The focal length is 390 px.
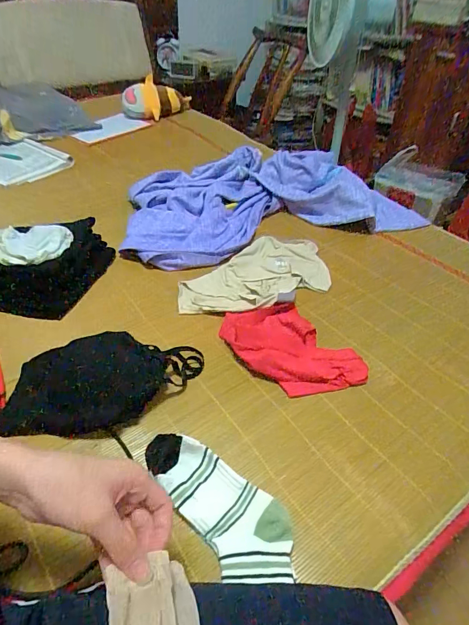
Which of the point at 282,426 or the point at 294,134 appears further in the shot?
the point at 294,134

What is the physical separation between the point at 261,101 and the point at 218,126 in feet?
2.024

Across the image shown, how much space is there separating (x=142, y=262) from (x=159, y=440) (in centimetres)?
42.6

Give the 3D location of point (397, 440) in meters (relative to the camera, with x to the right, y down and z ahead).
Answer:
(0.218, 0.171, 0.524)

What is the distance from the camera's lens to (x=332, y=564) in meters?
0.431

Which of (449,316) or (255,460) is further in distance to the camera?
(449,316)

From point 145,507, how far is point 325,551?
0.223 meters

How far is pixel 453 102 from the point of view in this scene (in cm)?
138.6

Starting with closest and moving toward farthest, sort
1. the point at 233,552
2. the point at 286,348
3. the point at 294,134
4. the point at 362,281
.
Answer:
the point at 233,552 < the point at 286,348 < the point at 362,281 < the point at 294,134

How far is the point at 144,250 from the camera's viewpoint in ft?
2.715

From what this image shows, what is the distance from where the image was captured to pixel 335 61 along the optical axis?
1.534 meters

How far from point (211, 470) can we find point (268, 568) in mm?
120

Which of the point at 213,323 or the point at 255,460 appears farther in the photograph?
the point at 213,323

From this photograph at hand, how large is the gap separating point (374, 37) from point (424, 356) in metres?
1.290

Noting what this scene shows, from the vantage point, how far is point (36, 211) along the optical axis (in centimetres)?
120.3

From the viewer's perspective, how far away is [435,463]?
0.505 meters

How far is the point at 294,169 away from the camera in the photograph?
0.995 metres

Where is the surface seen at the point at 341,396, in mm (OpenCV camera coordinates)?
(156, 122, 570)

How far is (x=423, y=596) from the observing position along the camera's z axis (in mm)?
787

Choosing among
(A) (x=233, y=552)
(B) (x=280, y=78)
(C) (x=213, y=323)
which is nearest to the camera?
(A) (x=233, y=552)

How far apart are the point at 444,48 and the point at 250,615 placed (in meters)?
1.632

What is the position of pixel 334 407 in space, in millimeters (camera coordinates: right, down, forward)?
(143, 135, 558)

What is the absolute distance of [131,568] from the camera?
11.98 inches
